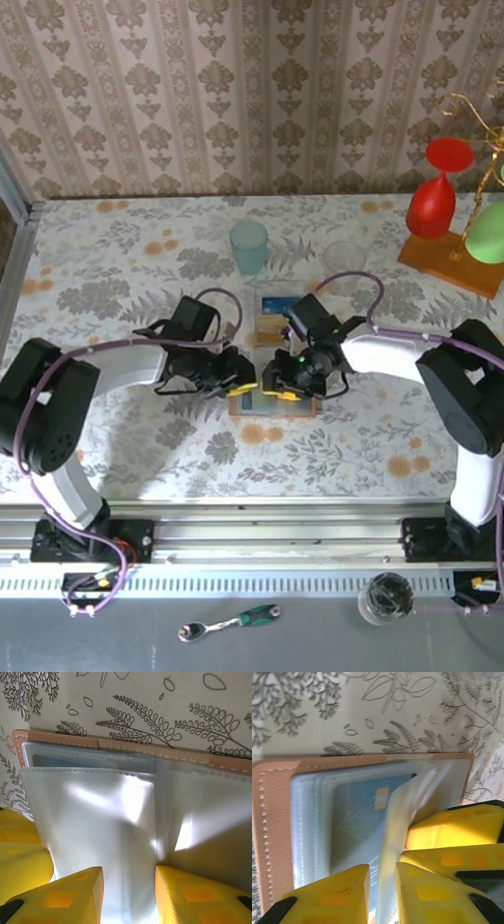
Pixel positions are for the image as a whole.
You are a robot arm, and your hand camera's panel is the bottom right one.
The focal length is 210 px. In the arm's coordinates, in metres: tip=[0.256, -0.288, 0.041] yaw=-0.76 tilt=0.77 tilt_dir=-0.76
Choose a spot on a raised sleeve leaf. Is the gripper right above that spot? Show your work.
Raised sleeve leaf: pixel (419, 798)
Going straight down, the gripper lands at: (353, 850)
Error right in the image ≈ 0.055 m
Error up in the image ≈ 0.012 m
Image right, in the arm's axes = (cos(yaw), sin(yaw)) = (cos(-0.76), sin(-0.76)) = (0.725, -0.689)
Image up, in the arm's axes = (-sin(yaw), cos(yaw)) = (0.689, 0.725)
Move = error right × image right + error up × image up = 0.055 × (0.725, -0.689) + 0.012 × (0.689, 0.725) = (0.048, -0.029) m
New position = tip + move = (0.256, -0.288) + (0.048, -0.029) = (0.304, -0.317) m
Distance to move = √(0.048² + (-0.029)²) = 0.056 m
Lined up (within 0.02 m)? 0.056 ≥ 0.02, so no
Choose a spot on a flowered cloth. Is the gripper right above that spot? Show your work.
Flowered cloth: pixel (314, 719)
Going straight down, the gripper lands at: (353, 850)
Error right in the image ≈ -0.011 m
Error up in the image ≈ 0.065 m
Image right, in the arm's axes = (cos(yaw), sin(yaw)) = (cos(-0.76), sin(-0.76)) = (0.725, -0.689)
Image up, in the arm's axes = (-sin(yaw), cos(yaw)) = (0.689, 0.725)
Move = error right × image right + error up × image up = -0.011 × (0.725, -0.689) + 0.065 × (0.689, 0.725) = (0.037, 0.055) m
New position = tip + move = (0.256, -0.288) + (0.037, 0.055) = (0.293, -0.233) m
Distance to move = √(0.037² + 0.055²) = 0.066 m
Lined up (within 0.02 m)? 0.066 ≥ 0.02, so no
